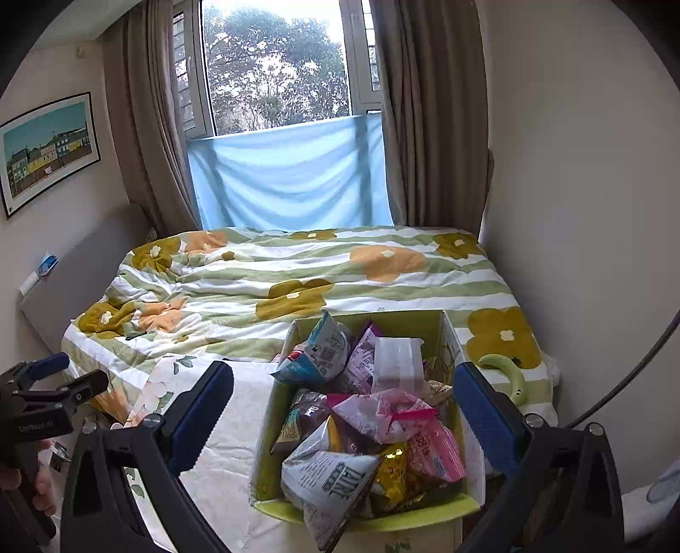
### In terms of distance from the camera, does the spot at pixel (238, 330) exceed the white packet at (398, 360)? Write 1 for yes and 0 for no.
1

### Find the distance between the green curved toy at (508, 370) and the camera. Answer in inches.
21.8

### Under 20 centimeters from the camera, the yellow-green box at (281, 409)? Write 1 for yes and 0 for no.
0

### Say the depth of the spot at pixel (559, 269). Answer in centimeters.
63.7

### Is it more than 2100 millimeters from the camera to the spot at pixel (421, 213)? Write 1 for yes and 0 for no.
0

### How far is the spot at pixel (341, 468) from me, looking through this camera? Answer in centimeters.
17.3

